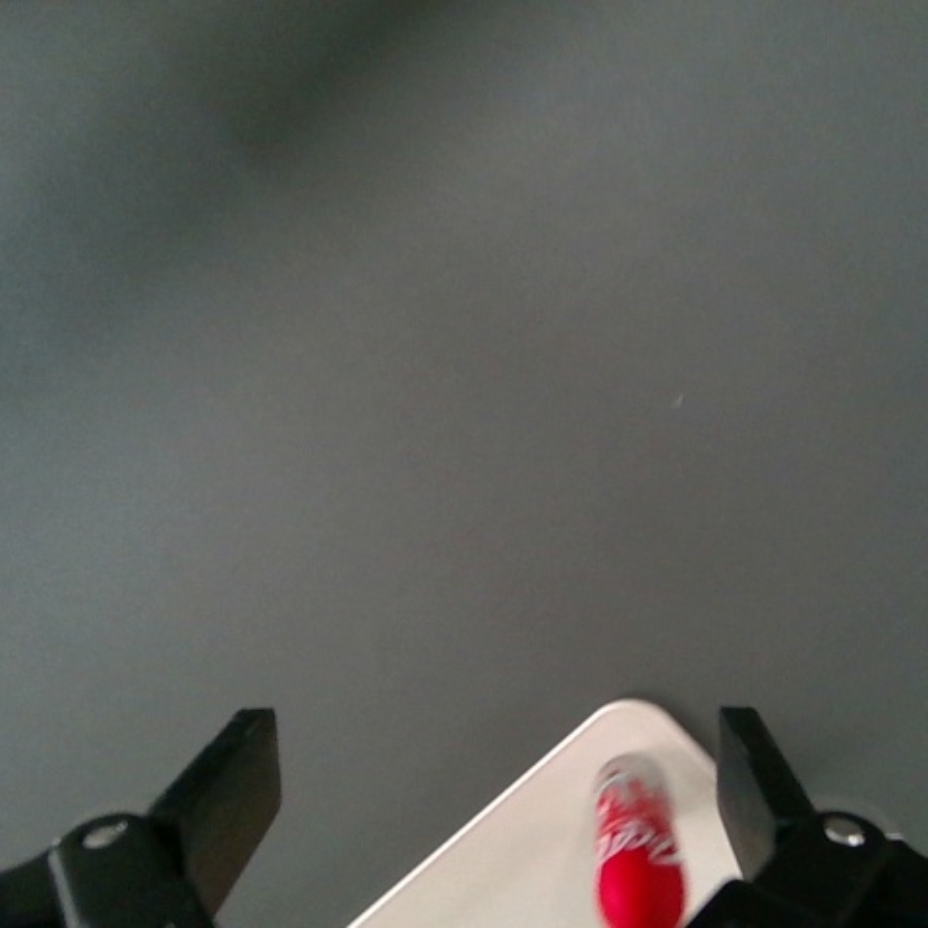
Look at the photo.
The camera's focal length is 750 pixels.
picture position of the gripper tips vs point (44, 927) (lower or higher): higher
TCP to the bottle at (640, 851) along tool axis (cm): 23
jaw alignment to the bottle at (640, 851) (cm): right 7, down 19
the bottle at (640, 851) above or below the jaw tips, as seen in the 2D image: below
